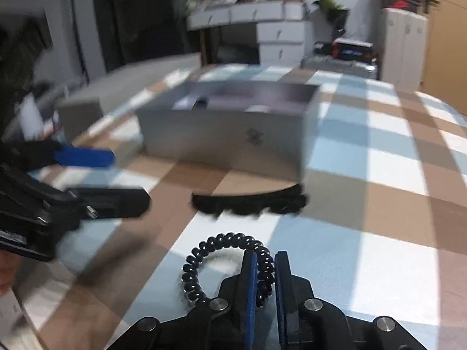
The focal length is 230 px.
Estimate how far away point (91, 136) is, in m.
0.32
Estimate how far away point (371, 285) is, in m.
0.13
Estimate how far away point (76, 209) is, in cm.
7.8
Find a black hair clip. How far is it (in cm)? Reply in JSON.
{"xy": [284, 201], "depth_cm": 17.4}
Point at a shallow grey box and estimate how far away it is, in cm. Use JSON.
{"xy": [254, 126], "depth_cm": 18.0}
